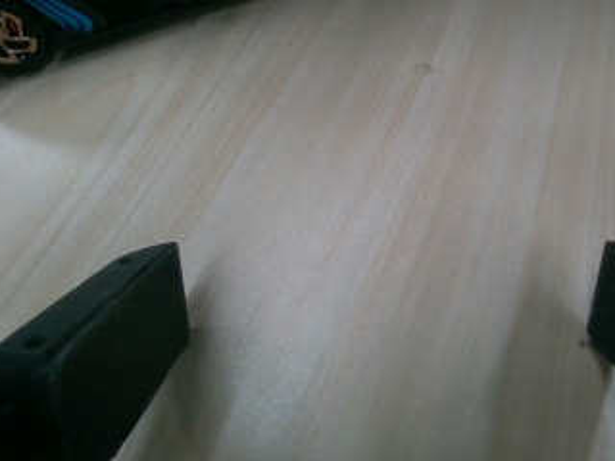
Which object lies further away from the lens, pixel (x=285, y=260) or pixel (x=577, y=62)? pixel (x=577, y=62)
What distance separates pixel (x=275, y=241) from the camera? 10.8 cm
Which is nearer in depth, pixel (x=489, y=302) or pixel (x=252, y=22)? pixel (x=489, y=302)
Not the pixel distance, the real one: how far is pixel (x=275, y=241) from pixel (x=285, y=260)? 0.6 cm
Estimate how far from the lens pixel (x=429, y=362) is. 9.1 cm
From this vantage point, how far off is pixel (x=546, y=183)? 11.0 cm
